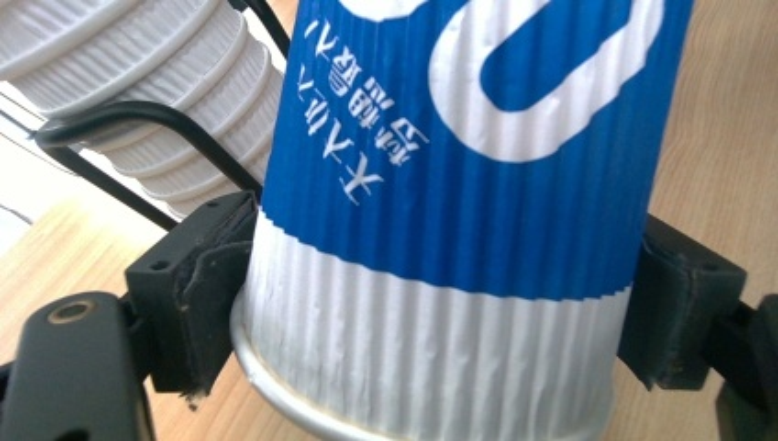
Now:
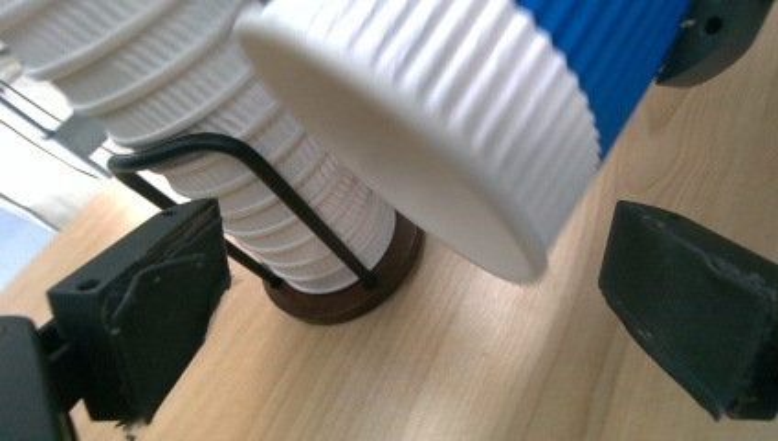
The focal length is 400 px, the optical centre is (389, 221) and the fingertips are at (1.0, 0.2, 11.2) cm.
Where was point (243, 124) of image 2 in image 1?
[180, 91]
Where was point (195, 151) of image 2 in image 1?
[125, 121]
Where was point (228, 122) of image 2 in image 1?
[162, 89]
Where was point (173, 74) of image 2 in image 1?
[92, 29]
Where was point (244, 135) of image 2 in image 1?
[182, 104]
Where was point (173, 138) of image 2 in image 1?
[99, 107]
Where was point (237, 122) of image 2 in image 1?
[173, 89]
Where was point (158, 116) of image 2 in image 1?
[81, 81]
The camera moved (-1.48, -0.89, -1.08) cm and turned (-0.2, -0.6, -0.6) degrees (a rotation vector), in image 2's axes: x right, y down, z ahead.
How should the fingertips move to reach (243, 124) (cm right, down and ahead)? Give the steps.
Same point in image 1: (180, 91)
Lens distortion: small
Without the rotation = (180, 91) rotated by (0.2, 0.6, 0.6) degrees = (186, 88)
Shift in x = 186 - 243 = -57 px
Pixels from centre = 186 - 389 = -203 px
Depth = (focal length · move right - pixels from centre · move ahead) / shift = (400 · (-1.48) - (-203) · (-1.08)) / (-57) = (-592 - 219.24) / (-57) = -811.24 / (-57) = 14.2 cm
Right of the camera = (x - centre x) · depth / focal length = (243 - 389) · 14.2 / 400 = -5.2 cm
Down from the camera = (y - centre y) · depth / focal length = (124 - 221) · 14.2 / 400 = -3.4 cm
From the fingertips = (right, down, depth) - fingertips = (-5.2, -3.4, 14.2) - (1.0, 0.2, 11.2) = (-6.2, -3.6, 3.0) cm
Between the fingers? no
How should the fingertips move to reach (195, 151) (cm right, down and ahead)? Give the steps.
Same point in image 1: (125, 121)
Lens distortion: small
Without the rotation = (125, 121) rotated by (0.2, 0.6, 0.6) degrees = (132, 117)
Shift in x = 132 - 195 = -63 px
Pixels from centre = 132 - 389 = -257 px
Depth = (focal length · move right - pixels from centre · move ahead) / shift = (400 · (-1.48) - (-257) · (-1.08)) / (-63) = (-592 - 277.56) / (-63) = -869.56 / (-63) = 13.8 cm
Right of the camera = (x - centre x) · depth / focal length = (195 - 389) · 13.8 / 400 = -6.7 cm
Down from the camera = (y - centre y) · depth / focal length = (151 - 221) · 13.8 / 400 = -2.4 cm
From the fingertips = (right, down, depth) - fingertips = (-6.7, -2.4, 13.8) - (1.0, 0.2, 11.2) = (-7.7, -2.6, 2.6) cm
Between the fingers? no
